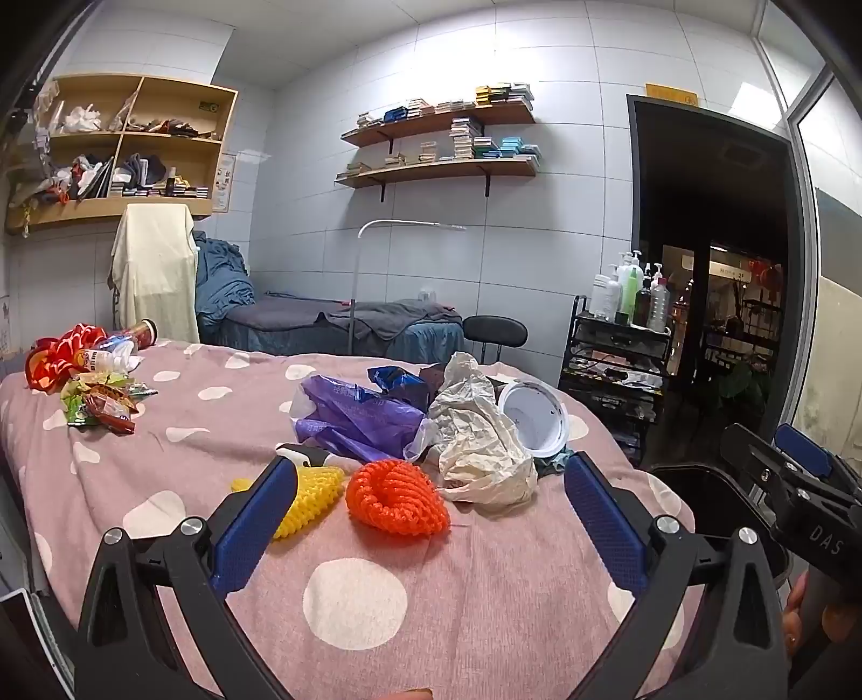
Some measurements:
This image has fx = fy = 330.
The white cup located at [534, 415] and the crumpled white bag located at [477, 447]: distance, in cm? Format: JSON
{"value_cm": 11.4}
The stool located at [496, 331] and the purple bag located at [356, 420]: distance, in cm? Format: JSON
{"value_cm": 125.9}
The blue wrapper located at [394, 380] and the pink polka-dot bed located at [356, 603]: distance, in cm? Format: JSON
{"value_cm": 23.3}
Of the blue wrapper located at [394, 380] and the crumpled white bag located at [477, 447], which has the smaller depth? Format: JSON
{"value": "crumpled white bag"}
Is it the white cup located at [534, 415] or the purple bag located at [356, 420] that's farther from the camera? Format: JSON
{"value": "white cup"}
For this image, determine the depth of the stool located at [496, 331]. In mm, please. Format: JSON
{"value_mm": 1516}
